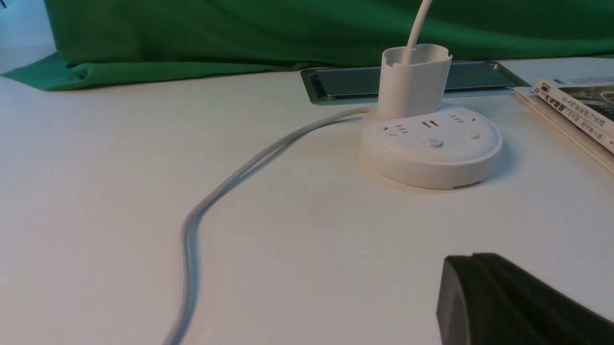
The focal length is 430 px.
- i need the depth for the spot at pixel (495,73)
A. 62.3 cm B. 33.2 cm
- A
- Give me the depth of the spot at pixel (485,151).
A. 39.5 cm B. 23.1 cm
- A
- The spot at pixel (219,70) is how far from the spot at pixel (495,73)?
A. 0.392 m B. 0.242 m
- A
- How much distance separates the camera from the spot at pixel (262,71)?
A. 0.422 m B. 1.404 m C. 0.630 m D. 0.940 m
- C
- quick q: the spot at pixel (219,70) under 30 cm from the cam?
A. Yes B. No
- B
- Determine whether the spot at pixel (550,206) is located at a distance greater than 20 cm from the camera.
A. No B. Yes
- B
